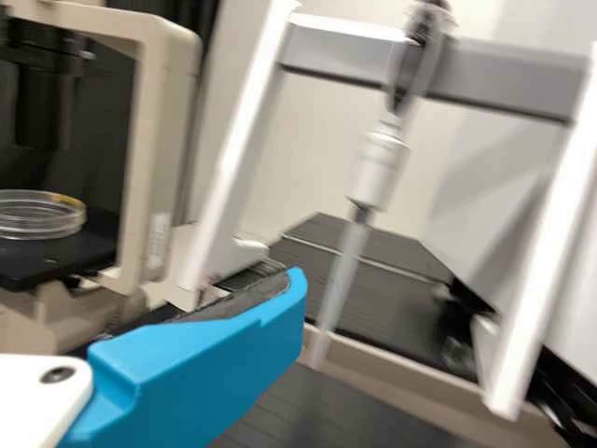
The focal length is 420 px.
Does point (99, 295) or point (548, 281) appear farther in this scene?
point (99, 295)

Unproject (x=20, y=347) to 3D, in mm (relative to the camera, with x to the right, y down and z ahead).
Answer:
(-258, 115, 391)

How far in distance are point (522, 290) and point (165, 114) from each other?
0.309 metres

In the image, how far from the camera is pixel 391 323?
1.419ft

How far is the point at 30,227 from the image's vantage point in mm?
409

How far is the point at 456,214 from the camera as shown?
53.5 cm

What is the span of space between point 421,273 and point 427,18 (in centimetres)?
40.7

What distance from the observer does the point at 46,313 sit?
14.66 inches

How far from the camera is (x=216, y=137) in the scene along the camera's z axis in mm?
1222

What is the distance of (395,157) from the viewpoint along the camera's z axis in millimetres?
320

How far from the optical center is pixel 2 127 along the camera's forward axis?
833 millimetres

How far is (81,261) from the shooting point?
1.247 feet

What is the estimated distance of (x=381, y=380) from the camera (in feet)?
1.233

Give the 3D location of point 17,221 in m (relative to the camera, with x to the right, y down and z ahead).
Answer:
(-0.269, -0.002, 0.405)

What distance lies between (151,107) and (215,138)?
916 mm

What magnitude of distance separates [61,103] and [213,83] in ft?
2.780

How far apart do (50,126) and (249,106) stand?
0.192 metres

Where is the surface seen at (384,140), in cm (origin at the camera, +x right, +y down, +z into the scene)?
(6.5, -6.2, 31.5)

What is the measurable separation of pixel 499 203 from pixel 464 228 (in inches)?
3.03
